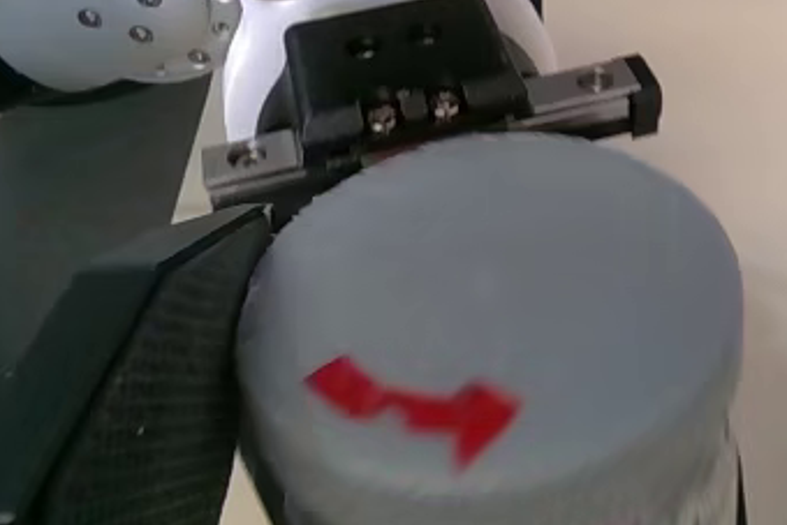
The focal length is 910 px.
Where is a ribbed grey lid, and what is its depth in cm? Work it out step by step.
Location: (542, 276)
Edge pixels: (242, 368), (739, 300)
Size in pixels = sqrt((739 - 242)**2 + (368 - 300)**2) = 502 px
True size ~ 4.6 cm
Depth = focal length * true size / size in pixels = 910 * 4.6 / 502 = 8.3 cm
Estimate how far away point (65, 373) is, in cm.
6.2
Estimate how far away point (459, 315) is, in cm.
8.1
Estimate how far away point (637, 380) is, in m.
0.076
